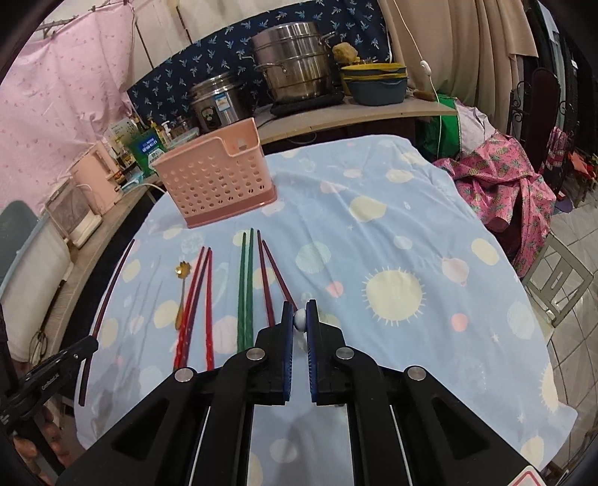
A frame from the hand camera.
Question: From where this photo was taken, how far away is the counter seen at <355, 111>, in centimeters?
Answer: approximately 62.2 cm

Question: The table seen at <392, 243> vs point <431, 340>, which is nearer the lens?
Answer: point <431, 340>

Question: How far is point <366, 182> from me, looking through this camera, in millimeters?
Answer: approximately 370 mm

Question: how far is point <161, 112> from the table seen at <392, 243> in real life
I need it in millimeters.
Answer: approximately 1416 mm

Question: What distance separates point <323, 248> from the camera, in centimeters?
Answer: approximately 28.8 cm

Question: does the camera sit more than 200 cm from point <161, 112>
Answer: no

